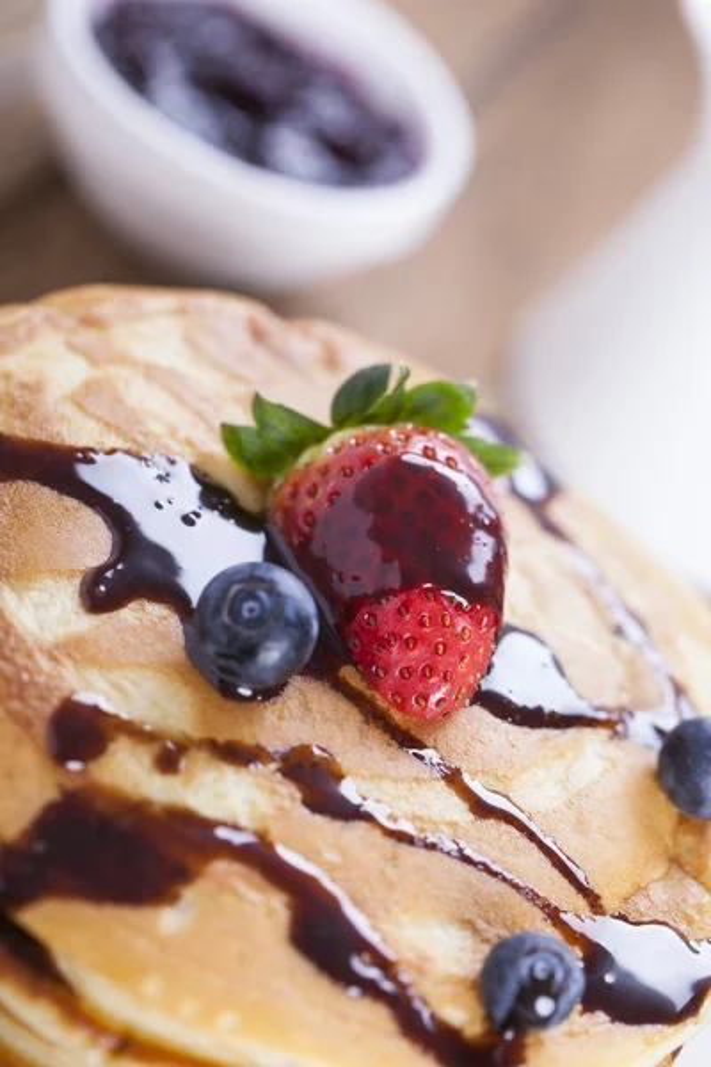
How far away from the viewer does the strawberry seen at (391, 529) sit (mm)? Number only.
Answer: 234
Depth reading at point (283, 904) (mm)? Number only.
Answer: 223
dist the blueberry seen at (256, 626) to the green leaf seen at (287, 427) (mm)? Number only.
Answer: 39
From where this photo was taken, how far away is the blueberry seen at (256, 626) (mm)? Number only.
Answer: 222
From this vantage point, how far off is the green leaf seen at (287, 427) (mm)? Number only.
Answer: 253
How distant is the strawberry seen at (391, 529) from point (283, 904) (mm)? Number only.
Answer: 45
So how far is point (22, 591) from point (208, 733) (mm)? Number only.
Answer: 28
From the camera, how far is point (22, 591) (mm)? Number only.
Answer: 236
